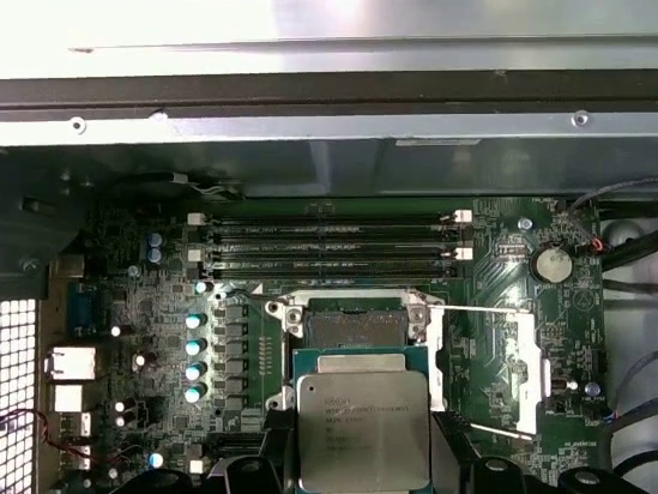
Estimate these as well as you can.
Would the cpu cover at (x=526, y=365) be more than 10 centimetres from the camera in this shot?
yes
Would the surface at (x=597, y=321) be more than 12 centimetres from the camera in this shot?
yes
Would the surface at (x=72, y=492) be more than 37 centimetres from the camera in this shot?
no
Would the surface at (x=592, y=47) be more than 10 centimetres from the camera in this shot?
yes
Would the surface at (x=542, y=279) be more than 11 centimetres from the camera in this shot?
yes
